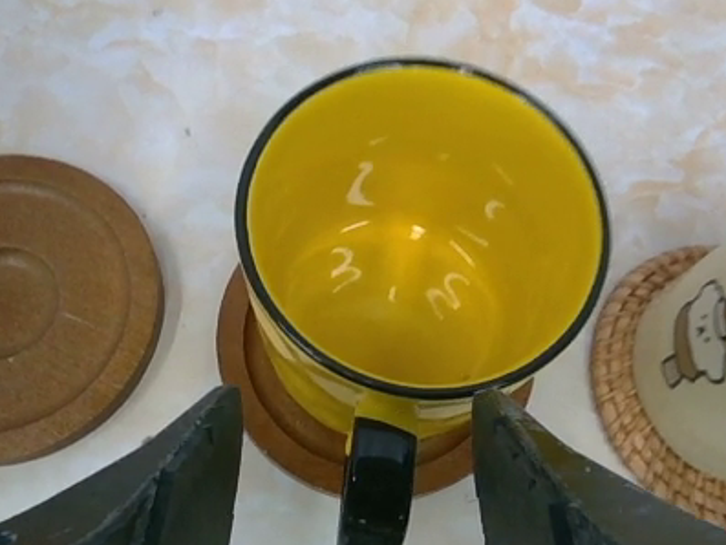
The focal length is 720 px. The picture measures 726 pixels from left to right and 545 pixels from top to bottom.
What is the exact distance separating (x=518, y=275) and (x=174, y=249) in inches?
4.91

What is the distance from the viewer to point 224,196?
268 millimetres

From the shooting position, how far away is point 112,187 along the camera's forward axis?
0.871ft

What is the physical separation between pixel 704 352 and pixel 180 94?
20.9 centimetres

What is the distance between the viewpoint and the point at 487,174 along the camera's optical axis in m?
0.199

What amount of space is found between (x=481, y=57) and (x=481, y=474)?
0.213m

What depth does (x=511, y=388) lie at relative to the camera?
0.155m

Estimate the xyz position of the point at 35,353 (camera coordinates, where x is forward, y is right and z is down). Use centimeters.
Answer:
(23.3, -10.8, 2.7)

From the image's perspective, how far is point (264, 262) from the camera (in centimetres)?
17.6

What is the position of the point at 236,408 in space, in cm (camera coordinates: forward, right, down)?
(14.1, -2.5, 2.7)

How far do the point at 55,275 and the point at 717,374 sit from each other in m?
0.213

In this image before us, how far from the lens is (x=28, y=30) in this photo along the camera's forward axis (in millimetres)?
288

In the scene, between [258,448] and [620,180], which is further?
[620,180]

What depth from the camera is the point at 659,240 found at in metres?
0.278

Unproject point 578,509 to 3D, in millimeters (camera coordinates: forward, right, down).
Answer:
(83, 25, 28)

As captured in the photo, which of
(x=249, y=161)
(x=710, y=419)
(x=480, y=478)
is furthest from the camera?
(x=710, y=419)

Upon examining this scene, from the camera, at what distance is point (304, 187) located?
0.195 metres

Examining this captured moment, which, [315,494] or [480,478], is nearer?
[480,478]

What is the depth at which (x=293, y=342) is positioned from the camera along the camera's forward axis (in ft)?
0.496

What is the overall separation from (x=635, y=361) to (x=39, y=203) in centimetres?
21.7

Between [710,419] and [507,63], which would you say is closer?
[710,419]

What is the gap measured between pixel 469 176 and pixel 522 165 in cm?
1.9

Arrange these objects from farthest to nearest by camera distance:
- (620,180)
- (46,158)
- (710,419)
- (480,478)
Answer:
(620,180)
(46,158)
(710,419)
(480,478)
